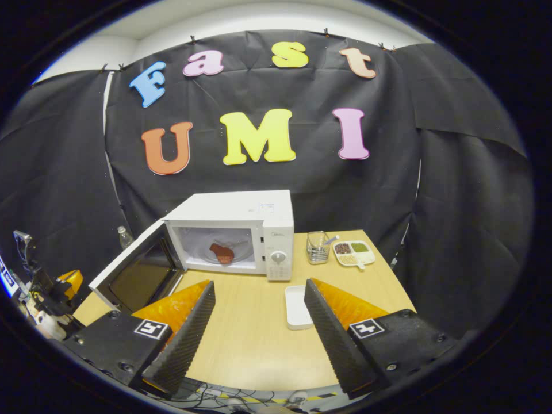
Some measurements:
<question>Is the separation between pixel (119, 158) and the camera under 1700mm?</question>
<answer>yes</answer>
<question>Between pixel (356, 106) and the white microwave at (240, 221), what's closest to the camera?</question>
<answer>the white microwave at (240, 221)</answer>
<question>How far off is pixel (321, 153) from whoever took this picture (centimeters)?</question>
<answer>roughly 89cm</answer>
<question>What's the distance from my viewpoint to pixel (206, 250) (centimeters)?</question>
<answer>roughly 68cm</answer>
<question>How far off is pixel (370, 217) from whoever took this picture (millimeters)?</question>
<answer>roughly 996mm</answer>
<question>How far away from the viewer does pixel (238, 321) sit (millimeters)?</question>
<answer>roughly 417mm</answer>
